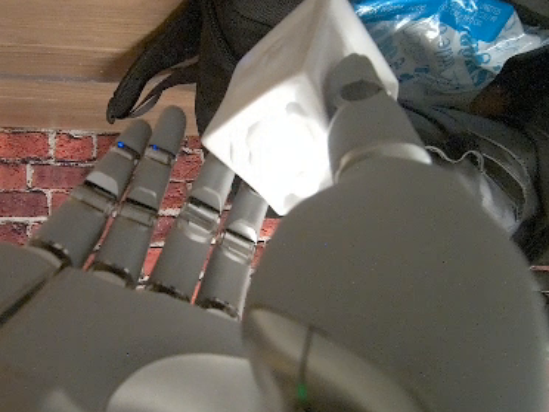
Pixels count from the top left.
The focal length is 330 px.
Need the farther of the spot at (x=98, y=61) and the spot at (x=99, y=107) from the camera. The spot at (x=99, y=107)
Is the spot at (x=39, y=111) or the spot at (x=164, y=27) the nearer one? The spot at (x=164, y=27)
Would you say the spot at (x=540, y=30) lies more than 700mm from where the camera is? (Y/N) N
